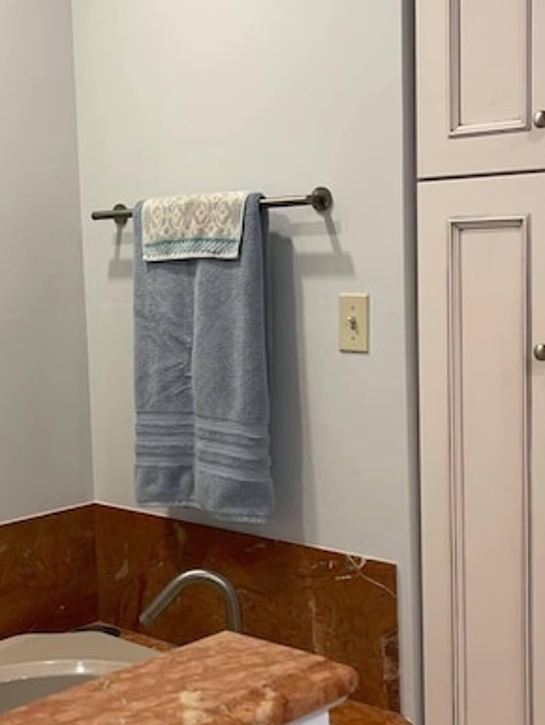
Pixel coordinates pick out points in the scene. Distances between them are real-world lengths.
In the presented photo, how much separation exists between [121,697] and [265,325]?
1.32 metres

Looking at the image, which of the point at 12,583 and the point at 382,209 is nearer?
the point at 382,209

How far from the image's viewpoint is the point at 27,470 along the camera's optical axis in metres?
2.80

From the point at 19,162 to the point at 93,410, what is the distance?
2.01ft

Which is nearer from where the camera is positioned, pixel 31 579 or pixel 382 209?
pixel 382 209

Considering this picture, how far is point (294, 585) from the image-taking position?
8.29 feet

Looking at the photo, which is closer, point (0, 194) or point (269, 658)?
point (269, 658)

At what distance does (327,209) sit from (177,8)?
1.93 feet

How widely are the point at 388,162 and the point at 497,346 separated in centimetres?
39

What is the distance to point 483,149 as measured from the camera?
2164 mm

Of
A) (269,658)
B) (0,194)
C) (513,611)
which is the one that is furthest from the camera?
(0,194)

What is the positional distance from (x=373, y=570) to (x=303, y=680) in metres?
1.14

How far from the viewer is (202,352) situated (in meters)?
2.50

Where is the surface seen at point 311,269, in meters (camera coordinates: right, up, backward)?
(0.07, 0.18, -2.44)

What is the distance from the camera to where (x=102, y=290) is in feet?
9.40

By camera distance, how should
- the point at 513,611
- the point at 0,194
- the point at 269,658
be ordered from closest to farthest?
the point at 269,658 < the point at 513,611 < the point at 0,194

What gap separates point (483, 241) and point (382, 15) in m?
0.46

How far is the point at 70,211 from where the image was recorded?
9.37ft

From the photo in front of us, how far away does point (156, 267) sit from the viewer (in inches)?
102

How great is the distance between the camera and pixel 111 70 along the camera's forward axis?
2770 mm

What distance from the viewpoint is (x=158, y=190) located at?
8.89 feet

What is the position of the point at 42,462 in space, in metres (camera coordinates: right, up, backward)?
(-0.53, -0.23, -2.83)

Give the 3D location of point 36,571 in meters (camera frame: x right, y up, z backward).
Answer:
(-0.54, -0.48, -2.81)
